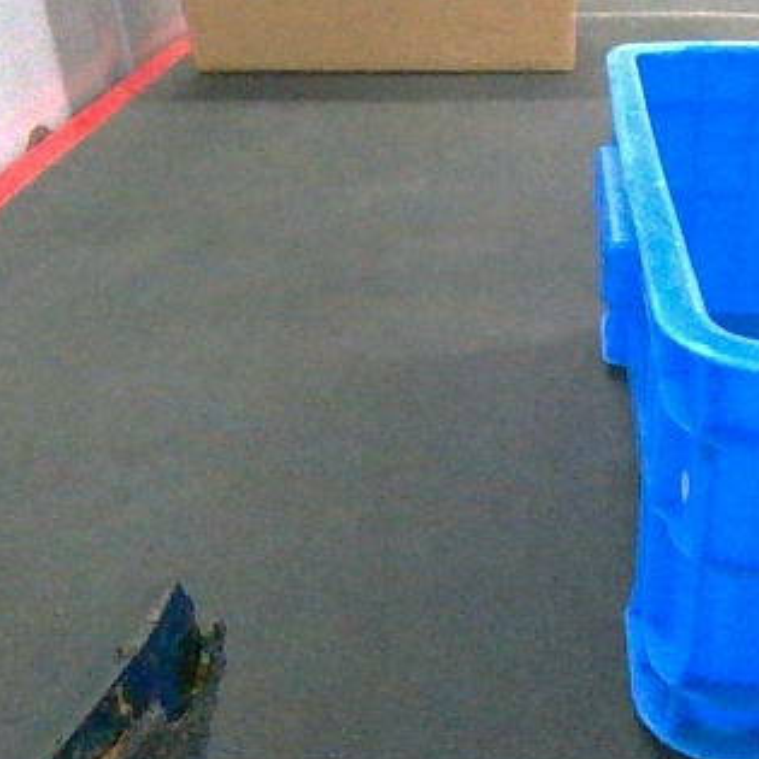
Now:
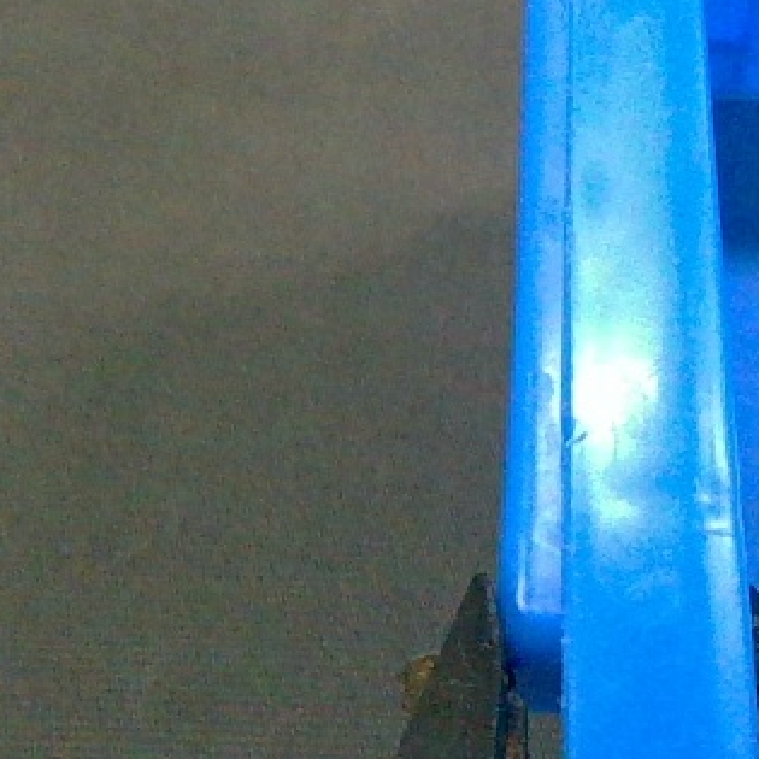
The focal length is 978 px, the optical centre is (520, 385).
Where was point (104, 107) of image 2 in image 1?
[292, 303]
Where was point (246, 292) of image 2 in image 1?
[395, 368]
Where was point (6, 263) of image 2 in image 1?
[245, 365]
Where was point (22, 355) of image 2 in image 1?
[265, 399]
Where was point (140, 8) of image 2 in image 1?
[305, 263]
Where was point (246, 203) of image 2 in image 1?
[387, 336]
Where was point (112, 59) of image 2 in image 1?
[292, 284]
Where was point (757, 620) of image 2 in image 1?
on the gripper
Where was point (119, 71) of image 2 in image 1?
[297, 289]
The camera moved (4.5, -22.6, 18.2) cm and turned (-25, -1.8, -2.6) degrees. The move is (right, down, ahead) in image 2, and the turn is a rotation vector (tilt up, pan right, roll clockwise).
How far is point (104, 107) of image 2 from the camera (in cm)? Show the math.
Same point in image 1: (292, 303)
Lens distortion: small
Without the rotation = (292, 303) rotated by (25, 1.8, 2.6) degrees = (308, -184)
Shift in y = -184 - 107 = -291 px
Pixels from centre = -184 - 385 = -569 px
Depth = (focal length * move down - pixels from centre * move ahead) / shift = (978 * (-22.6) - (-569) * 18.2) / (-291) = (-22102.8 - (-10355.8)) / (-291) = -11747 / (-291) = 40.4 cm
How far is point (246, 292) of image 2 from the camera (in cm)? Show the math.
Same point in image 1: (395, 368)
Lens distortion: small
Without the rotation = (395, 368) rotated by (25, 1.8, 2.6) degrees = (426, -97)
Shift in y = -97 - 292 = -389 px
Pixels from centre = -97 - 385 = -482 px
Depth = (focal length * move down - pixels from centre * move ahead) / shift = (978 * (-22.6) - (-482) * 18.2) / (-389) = (-22102.8 - (-8772.4)) / (-389) = -13330.4 / (-389) = 34.3 cm
